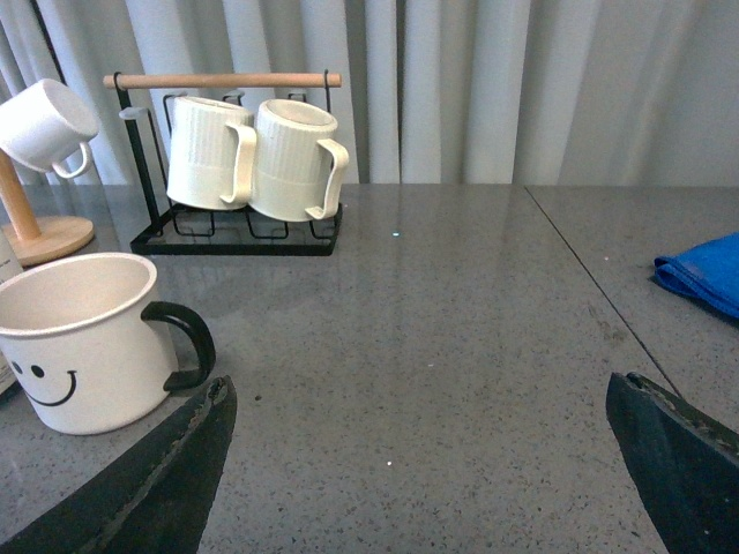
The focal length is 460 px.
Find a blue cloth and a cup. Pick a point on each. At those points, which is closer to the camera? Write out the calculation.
Blue cloth: pixel (703, 270), depth ≈ 41.0 cm
Cup: pixel (82, 339), depth ≈ 24.8 cm
Compare the depths: 24.8 < 41.0
Closer: cup
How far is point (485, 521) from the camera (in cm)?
23.7
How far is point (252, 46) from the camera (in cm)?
63.4
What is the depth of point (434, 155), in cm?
71.1
